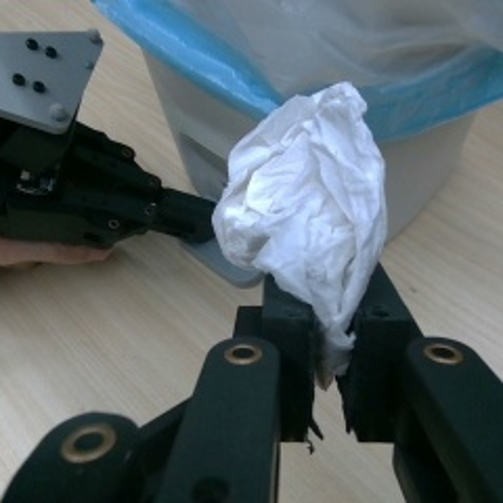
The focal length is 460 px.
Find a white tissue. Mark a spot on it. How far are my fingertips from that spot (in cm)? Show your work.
Where the fingertips would meet: pixel (314, 277), depth ~ 11.2 cm
White tissue: pixel (302, 206), depth ~ 8.9 cm
Forward = object depth - fingertip depth = 8.9 - 11.2 = -2.3 cm
Right of the fingertips ~ -0.4 cm
Down from the fingertips ~ -1.5 cm
Distance = sqrt(forward**2 + right**2 + down**2) = sqrt((-2.3)**2 + (-0.4)**2 + (-1.5)**2) = 2.8 cm
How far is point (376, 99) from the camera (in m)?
0.16
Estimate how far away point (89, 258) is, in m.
0.26
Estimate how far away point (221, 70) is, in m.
0.16
